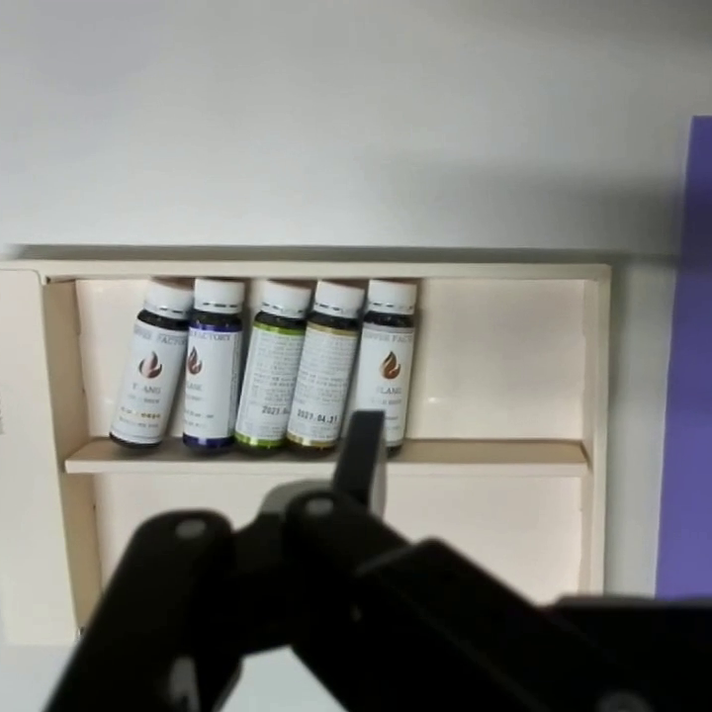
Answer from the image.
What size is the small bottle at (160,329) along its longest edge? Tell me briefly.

Roughly 0.079 m at its longest.

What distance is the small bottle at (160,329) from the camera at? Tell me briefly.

Estimated at 0.330 m.

